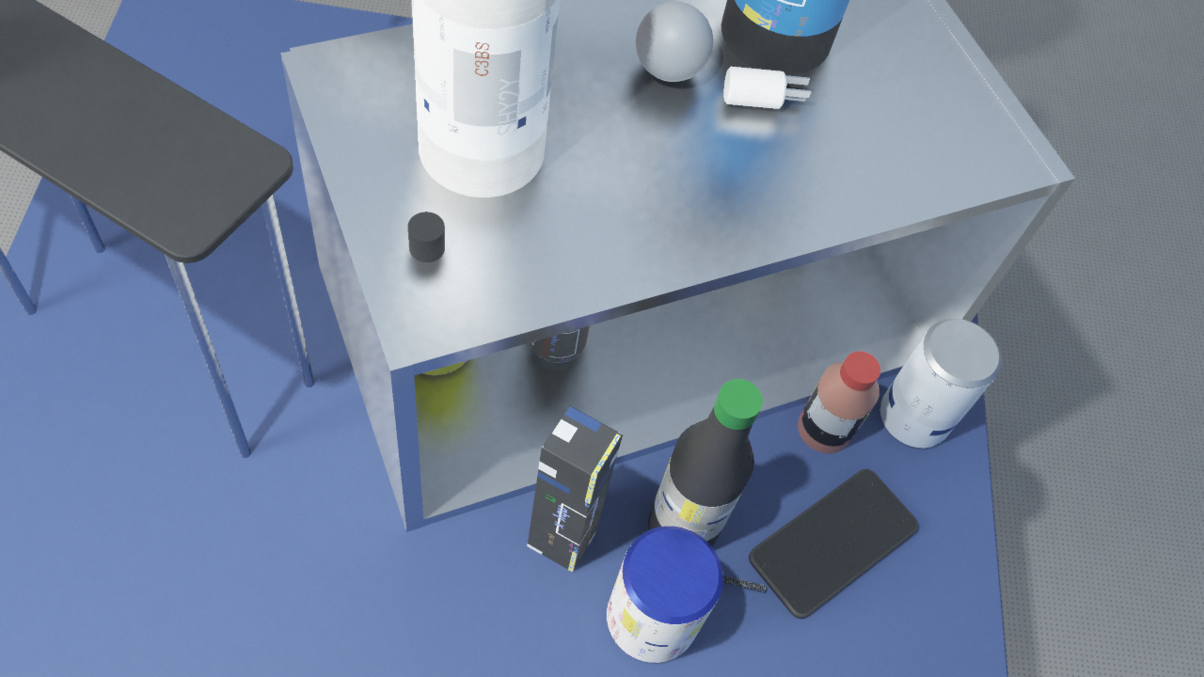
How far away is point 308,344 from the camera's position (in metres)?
1.018

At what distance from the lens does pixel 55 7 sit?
6.831 ft

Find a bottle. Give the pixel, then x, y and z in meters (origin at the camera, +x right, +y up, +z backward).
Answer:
(840, 402), at (0.197, -0.053, -0.949)

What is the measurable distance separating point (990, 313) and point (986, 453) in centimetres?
98.4

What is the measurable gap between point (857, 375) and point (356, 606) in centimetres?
44.0

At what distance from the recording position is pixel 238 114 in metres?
1.142

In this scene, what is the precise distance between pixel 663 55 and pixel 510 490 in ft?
1.226

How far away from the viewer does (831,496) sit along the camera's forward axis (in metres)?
0.987

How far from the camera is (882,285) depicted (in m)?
1.101

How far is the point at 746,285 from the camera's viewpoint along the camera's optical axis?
1.084 meters

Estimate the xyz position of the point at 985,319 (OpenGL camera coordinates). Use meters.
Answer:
(0.650, 0.033, -1.949)

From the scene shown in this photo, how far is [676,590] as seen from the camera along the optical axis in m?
0.824

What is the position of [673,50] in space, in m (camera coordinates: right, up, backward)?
(0.050, 0.204, -0.814)

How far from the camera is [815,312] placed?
3.531 feet

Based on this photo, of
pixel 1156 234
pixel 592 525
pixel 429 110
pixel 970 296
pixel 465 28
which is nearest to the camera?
pixel 465 28

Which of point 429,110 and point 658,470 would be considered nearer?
point 429,110

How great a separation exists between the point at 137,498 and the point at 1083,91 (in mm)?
1971

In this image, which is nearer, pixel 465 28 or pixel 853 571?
pixel 465 28
